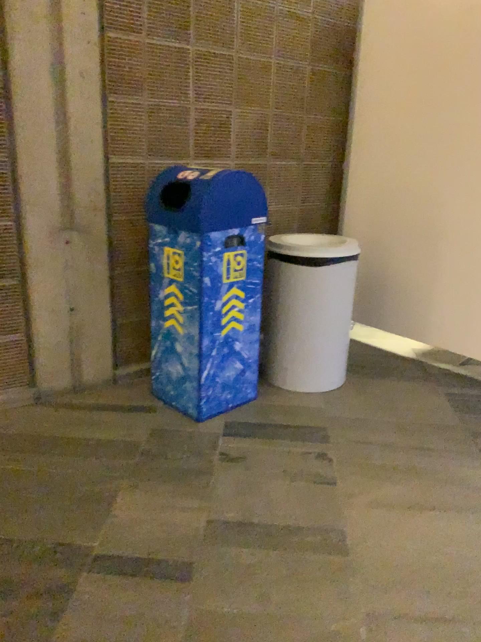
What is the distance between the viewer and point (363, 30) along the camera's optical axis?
2949 mm

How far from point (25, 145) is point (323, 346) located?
157cm

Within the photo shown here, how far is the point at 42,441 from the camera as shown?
2.14 m

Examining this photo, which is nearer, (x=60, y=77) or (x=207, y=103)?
(x=60, y=77)

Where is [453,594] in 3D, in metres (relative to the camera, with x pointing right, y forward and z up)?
(0.60, 1.49, -0.78)

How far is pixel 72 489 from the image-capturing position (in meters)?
1.85

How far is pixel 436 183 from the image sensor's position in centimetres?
277

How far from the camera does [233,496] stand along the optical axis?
1858mm

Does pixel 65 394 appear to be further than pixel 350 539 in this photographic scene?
Yes

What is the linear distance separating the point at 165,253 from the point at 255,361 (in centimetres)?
67

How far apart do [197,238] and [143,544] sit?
1.12m

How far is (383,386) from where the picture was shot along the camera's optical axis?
2799mm

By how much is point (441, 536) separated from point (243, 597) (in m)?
0.68

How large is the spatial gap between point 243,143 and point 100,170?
829 millimetres

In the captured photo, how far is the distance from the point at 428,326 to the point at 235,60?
5.62 ft

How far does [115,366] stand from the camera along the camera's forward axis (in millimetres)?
2680

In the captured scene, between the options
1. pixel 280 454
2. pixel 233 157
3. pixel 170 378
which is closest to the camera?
pixel 280 454

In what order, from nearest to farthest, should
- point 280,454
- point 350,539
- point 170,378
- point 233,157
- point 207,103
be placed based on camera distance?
point 350,539 < point 280,454 < point 170,378 < point 207,103 < point 233,157

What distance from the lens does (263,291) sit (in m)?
2.90

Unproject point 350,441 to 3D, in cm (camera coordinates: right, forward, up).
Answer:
(47, 225, -54)

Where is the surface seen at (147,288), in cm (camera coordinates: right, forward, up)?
(-44, 257, 12)

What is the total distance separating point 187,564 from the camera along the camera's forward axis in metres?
1.54

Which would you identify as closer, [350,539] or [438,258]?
[350,539]
